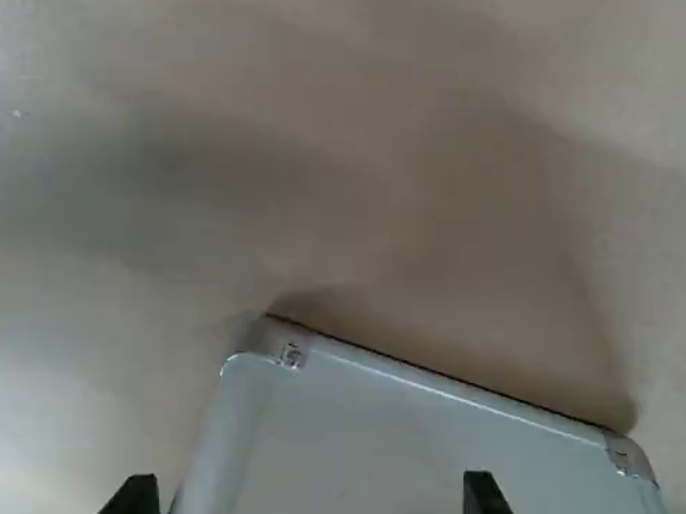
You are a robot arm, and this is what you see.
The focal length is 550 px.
(1) Find which of the point at [57, 224] and the point at [102, 338] lies farther from the camera.
Solution: The point at [102, 338] lies farther out.
(2) Is the point at [82, 417] farther from the camera than the point at [638, 48]?
Solution: Yep.
(3) Need depth of the point at [161, 252] from the camera. Answer in centimetres.
Solution: Its depth is about 18.1 cm.
